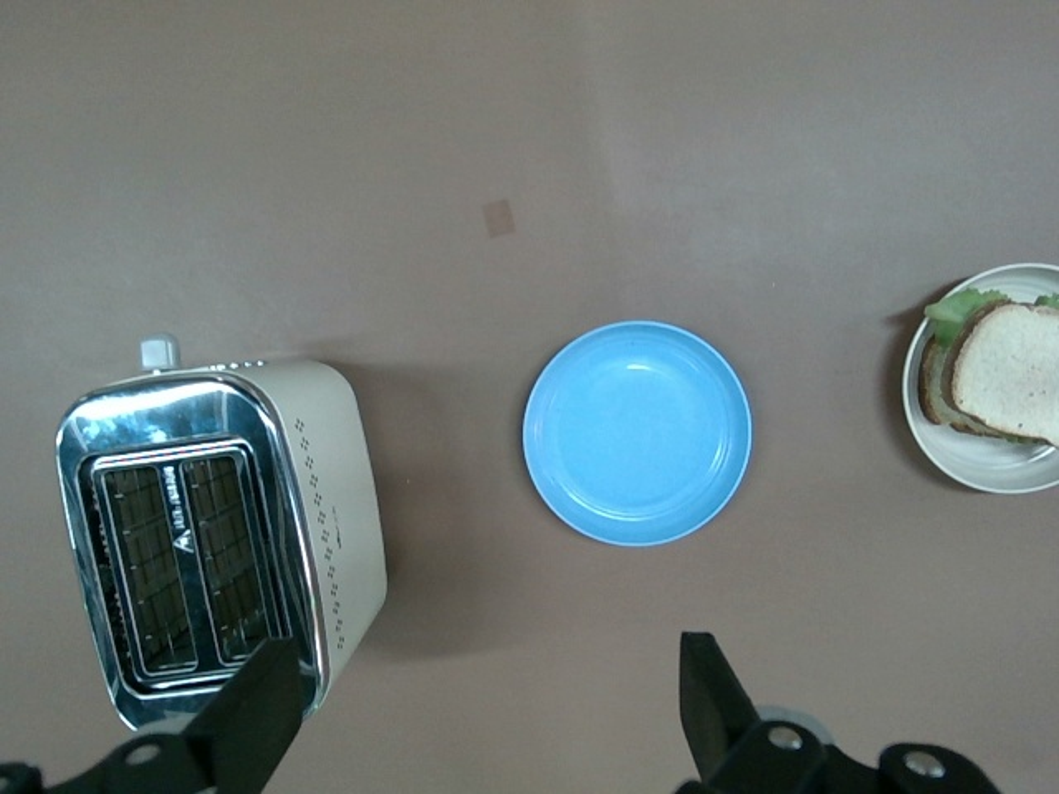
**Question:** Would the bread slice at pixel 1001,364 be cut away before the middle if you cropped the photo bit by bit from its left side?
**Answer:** No.

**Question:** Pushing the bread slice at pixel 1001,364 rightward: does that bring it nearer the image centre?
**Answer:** No.

